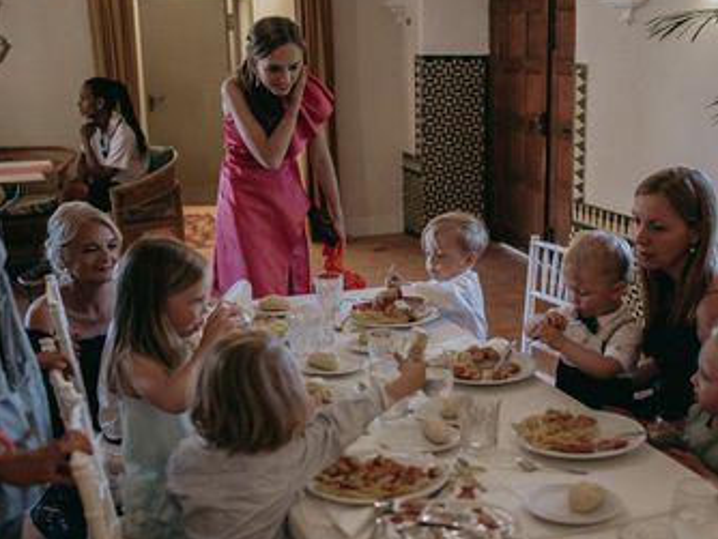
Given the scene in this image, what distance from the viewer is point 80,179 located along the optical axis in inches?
239

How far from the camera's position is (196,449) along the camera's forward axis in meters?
1.85

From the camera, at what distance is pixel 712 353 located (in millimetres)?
2017

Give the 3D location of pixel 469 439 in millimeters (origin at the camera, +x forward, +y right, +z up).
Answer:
(2050, 219, -337)

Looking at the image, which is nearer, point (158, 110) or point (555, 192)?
point (555, 192)

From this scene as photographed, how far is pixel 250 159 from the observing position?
384cm

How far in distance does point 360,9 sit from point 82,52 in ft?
6.87

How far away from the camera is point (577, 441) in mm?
1999

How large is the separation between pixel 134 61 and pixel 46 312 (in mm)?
5120

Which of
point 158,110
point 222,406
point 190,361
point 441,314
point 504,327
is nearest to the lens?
point 222,406

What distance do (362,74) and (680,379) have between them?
6241mm

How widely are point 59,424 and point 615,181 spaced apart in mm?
3480

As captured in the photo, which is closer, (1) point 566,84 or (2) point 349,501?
(2) point 349,501

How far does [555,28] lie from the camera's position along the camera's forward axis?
22.4 feet

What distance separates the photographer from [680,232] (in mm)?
2480

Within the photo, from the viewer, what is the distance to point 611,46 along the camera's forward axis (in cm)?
558

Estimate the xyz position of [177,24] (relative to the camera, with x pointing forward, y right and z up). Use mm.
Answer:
(10713, -1742, 2372)

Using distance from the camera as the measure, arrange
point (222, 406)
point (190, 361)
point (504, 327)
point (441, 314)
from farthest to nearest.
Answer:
point (504, 327)
point (441, 314)
point (190, 361)
point (222, 406)

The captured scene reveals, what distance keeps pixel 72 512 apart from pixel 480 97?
5508 mm

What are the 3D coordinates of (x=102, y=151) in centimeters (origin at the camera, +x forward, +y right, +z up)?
(593, -137, 63)

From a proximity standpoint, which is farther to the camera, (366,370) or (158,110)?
(158,110)

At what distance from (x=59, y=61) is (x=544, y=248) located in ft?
17.0

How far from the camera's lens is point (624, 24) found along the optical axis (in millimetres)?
5438
